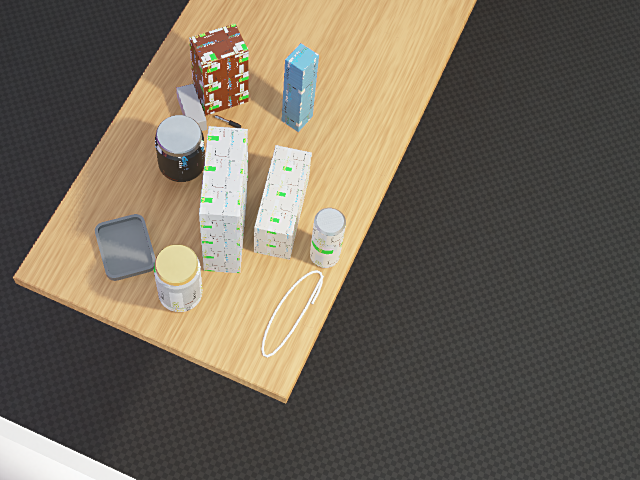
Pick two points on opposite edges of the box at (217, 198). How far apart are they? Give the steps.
Actual size ≈ 7.1 cm
Edge pixels: (201, 197), (245, 201)
Size in pixels = √((245 - 201)² + (201 - 197)²) = 44 px
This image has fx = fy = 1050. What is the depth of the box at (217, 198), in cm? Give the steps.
Depth = focal length · actual size / size in pixels = 1050 · 7.1 / 44 = 169.4 cm
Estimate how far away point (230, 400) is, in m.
2.35
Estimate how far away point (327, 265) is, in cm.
182.6
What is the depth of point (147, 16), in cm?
281.0
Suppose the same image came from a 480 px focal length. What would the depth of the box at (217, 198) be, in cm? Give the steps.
Depth = focal length · actual size / size in pixels = 480 · 7.1 / 44 = 77.5 cm
